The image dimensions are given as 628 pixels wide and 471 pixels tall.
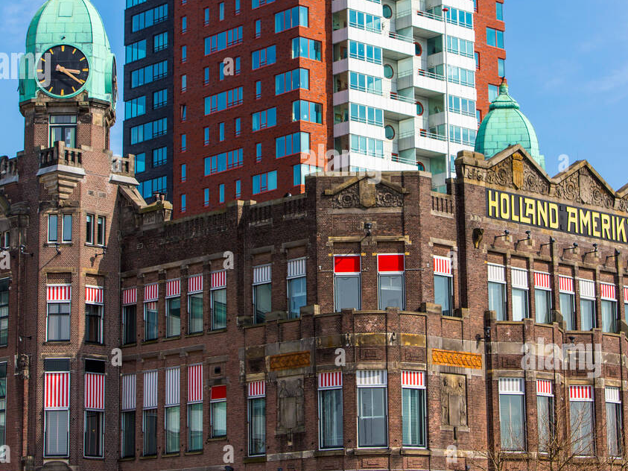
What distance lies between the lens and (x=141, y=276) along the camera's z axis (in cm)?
8020

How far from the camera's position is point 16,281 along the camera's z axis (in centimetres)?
7939

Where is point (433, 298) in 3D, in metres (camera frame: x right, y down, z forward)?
(5.83, 3.08, 71.94)

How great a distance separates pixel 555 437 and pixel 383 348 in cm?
992

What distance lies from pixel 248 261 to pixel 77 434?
12976mm

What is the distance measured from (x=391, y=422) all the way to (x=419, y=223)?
997 cm

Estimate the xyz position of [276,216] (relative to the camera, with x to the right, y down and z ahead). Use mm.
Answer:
(-1879, -959, 74234)

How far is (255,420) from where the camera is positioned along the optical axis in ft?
241

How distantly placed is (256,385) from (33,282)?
14109mm

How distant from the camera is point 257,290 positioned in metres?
74.8

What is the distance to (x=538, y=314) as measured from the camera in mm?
77233

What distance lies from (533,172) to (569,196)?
302cm

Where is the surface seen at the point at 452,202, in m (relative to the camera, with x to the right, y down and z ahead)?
(7.02, -1.68, 74.36)

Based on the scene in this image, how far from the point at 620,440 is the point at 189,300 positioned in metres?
23.9

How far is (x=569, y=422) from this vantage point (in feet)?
246

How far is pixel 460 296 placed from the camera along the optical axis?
73476 millimetres

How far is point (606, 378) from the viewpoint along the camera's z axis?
77.5 meters

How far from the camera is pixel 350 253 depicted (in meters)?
71.9
